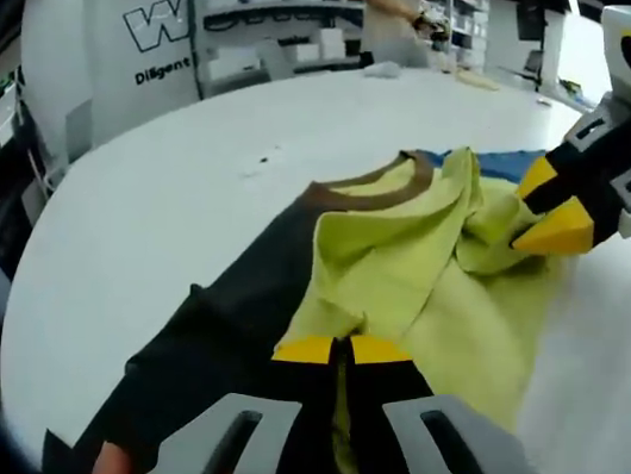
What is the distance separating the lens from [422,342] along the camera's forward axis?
4.44 inches

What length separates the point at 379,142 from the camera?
304 millimetres

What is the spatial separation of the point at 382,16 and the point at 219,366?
135.6 centimetres

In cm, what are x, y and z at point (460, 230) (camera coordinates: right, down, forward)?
(9.1, -0.3, 14.1)

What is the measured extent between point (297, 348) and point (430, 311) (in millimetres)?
75

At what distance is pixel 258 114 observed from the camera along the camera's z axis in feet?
1.428

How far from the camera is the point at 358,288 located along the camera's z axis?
0.141 meters

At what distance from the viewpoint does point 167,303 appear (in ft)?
0.502

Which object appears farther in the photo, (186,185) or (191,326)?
(186,185)

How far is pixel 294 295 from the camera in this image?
14.6cm

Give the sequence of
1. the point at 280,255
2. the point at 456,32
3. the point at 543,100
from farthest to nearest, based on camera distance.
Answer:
the point at 456,32
the point at 543,100
the point at 280,255

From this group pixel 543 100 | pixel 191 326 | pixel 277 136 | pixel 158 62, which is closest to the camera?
pixel 191 326

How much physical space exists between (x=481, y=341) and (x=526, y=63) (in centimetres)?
235.2

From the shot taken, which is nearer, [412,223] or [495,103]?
[412,223]

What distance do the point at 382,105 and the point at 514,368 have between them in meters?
0.483

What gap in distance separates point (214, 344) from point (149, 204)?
0.206 meters

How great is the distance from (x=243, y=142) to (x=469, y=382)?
0.369 metres

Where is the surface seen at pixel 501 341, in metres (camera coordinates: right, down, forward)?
(0.100, 0.060, 0.103)

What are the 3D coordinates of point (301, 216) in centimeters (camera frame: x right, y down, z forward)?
(-1.1, -1.6, 20.1)

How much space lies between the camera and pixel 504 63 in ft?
8.893

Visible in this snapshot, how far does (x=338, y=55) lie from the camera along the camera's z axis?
6.072 ft

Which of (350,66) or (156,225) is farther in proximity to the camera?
(350,66)

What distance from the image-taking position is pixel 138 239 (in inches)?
8.00
